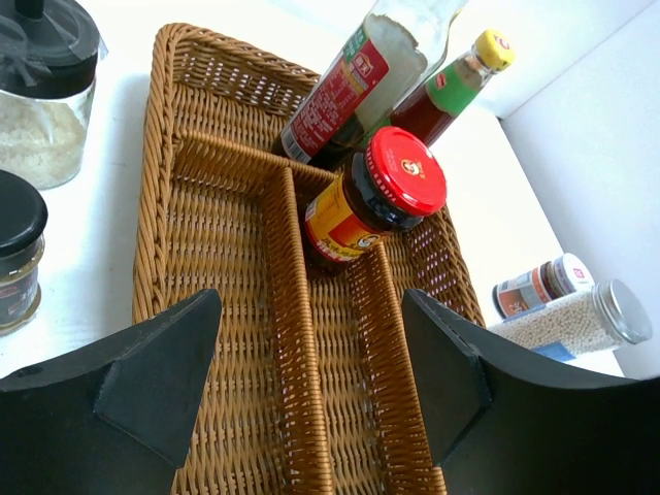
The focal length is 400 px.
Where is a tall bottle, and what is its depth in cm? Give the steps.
Location: (397, 45)
Edges: (339, 53), (400, 98)
Size in pixels = √((400 − 339)² + (98 − 53)²) = 76 px
True size ≈ 5.6 cm
Depth = focal length × true size / size in pixels = 400 × 5.6 / 76 = 29.5 cm
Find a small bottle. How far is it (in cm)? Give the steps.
Location: (601, 319)
Edges: (562, 297), (577, 355)
Size in pixels = √((577 − 562)² + (355 − 297)²) = 60 px
True size ≈ 5.5 cm
Depth = focal length × true size / size in pixels = 400 × 5.5 / 60 = 36.7 cm
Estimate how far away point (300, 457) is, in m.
0.250
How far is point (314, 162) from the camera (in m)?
0.357
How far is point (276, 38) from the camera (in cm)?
50.6
